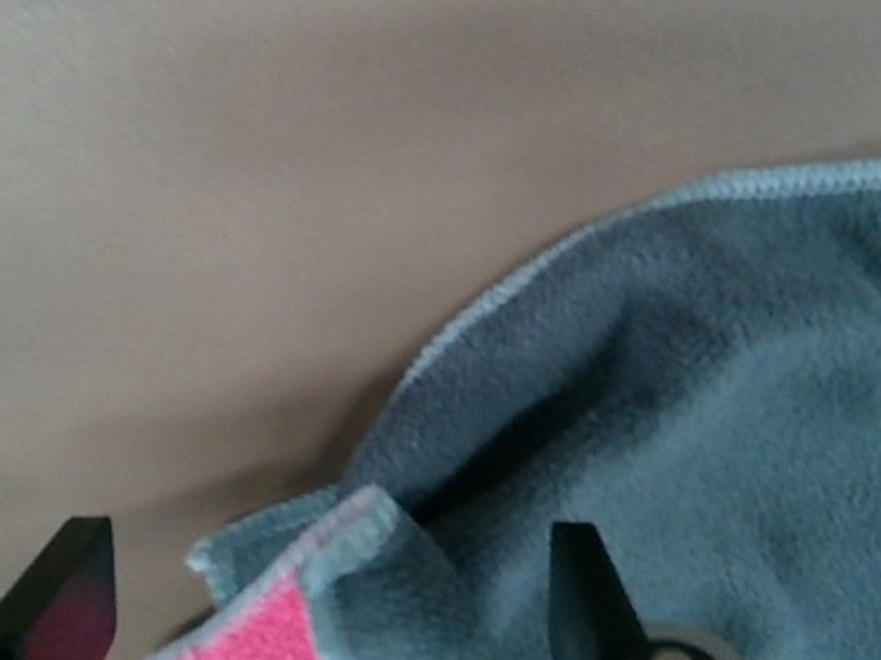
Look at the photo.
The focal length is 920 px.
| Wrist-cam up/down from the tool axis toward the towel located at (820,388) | Up |
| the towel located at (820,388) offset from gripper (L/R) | Right: 9.9 centimeters |
